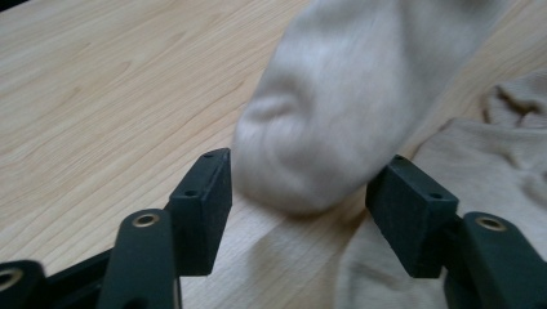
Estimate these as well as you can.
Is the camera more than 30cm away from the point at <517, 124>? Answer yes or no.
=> No
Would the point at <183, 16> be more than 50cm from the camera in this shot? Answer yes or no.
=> No
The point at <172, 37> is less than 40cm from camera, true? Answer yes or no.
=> Yes
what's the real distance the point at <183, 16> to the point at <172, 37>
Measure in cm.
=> About 3.5cm
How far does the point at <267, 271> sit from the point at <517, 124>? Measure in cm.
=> About 12.7cm
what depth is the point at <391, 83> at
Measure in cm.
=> About 8.7cm
